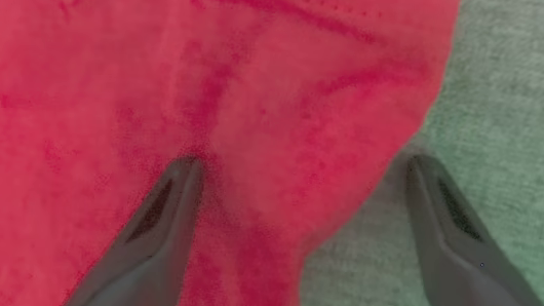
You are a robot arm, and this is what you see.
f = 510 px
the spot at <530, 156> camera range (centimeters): 10
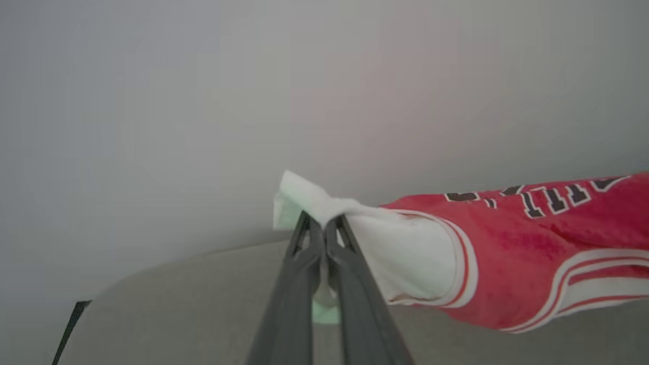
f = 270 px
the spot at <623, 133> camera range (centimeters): 38
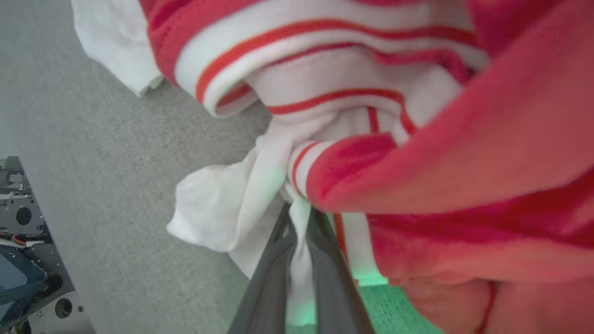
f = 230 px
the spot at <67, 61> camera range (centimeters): 12
